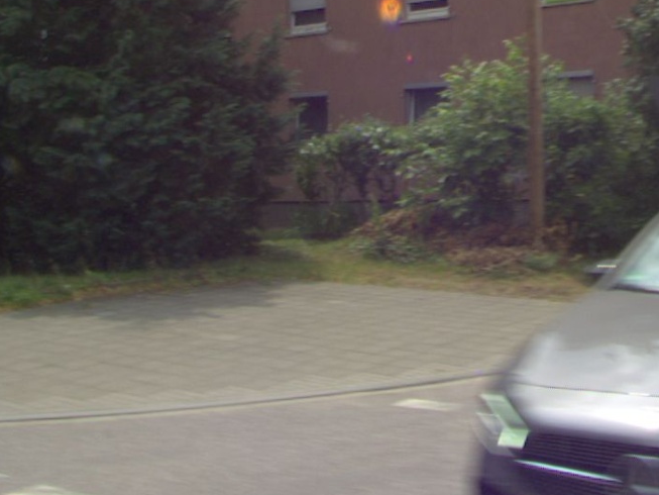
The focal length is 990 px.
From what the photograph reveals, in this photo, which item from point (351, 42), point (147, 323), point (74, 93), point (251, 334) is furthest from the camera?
point (351, 42)

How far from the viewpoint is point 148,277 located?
13.7m

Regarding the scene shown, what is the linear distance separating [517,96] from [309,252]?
4.37 metres

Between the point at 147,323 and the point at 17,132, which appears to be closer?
the point at 147,323

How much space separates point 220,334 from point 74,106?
5015 mm

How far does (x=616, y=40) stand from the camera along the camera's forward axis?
1915 cm

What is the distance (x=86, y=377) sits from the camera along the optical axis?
8.30 m

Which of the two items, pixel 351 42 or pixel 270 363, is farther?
pixel 351 42

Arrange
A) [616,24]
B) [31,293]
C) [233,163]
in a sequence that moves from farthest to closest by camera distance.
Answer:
[616,24]
[233,163]
[31,293]

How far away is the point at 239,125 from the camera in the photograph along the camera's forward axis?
15699mm

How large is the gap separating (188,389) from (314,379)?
984 mm

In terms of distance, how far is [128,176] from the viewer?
48.6 feet

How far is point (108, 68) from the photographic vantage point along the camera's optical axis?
551 inches

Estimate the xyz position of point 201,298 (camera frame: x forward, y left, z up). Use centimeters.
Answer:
(1253, 155, -59)

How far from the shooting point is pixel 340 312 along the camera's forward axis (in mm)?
11273

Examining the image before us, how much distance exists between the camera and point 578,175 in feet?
47.2

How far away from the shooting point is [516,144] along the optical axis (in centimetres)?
1549

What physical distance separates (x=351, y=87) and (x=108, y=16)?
8352 mm

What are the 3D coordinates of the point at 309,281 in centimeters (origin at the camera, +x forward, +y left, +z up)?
(1411, 25, -45)

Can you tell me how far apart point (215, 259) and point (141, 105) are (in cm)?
266

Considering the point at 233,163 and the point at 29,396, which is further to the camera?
the point at 233,163

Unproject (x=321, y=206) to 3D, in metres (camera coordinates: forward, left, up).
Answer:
(19.53, 0.11, 0.78)

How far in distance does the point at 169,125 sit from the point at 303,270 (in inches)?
110
